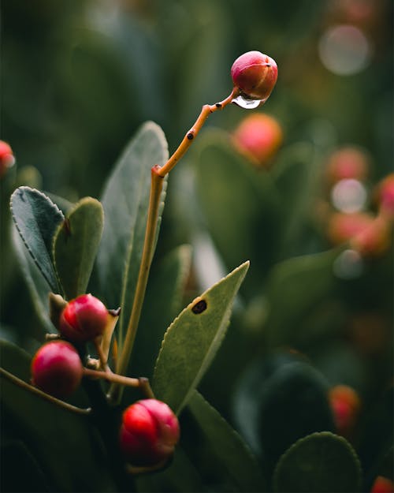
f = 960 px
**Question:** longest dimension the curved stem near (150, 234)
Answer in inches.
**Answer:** 1.6

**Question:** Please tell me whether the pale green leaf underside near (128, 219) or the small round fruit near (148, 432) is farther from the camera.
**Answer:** pale green leaf underside

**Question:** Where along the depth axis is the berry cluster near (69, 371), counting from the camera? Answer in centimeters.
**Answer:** 11.5

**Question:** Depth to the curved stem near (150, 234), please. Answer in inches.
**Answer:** 4.7

